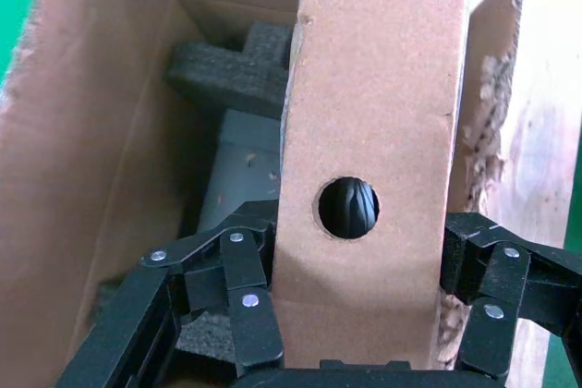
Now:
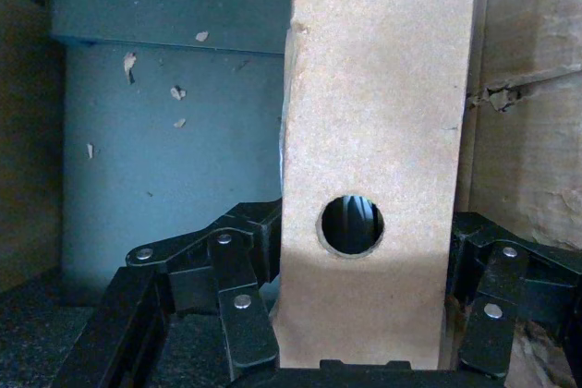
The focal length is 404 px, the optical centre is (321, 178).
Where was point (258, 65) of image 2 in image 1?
hidden
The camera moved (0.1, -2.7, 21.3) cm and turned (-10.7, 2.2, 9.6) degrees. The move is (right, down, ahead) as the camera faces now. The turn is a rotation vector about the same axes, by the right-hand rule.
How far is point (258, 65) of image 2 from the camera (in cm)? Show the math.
Match in image 1: hidden, so can't triangulate
Depth ≈ 24.2 cm
